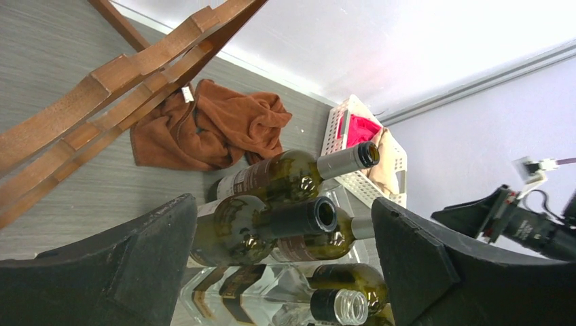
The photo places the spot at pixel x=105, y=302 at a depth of 7.5 centimetres.
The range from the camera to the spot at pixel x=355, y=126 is 75.8 centimetres.
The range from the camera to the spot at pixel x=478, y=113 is 82.2 centimetres.
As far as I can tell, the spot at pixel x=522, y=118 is 74.9 centimetres from the camera.
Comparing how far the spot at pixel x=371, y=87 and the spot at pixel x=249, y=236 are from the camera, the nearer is the spot at pixel x=249, y=236.
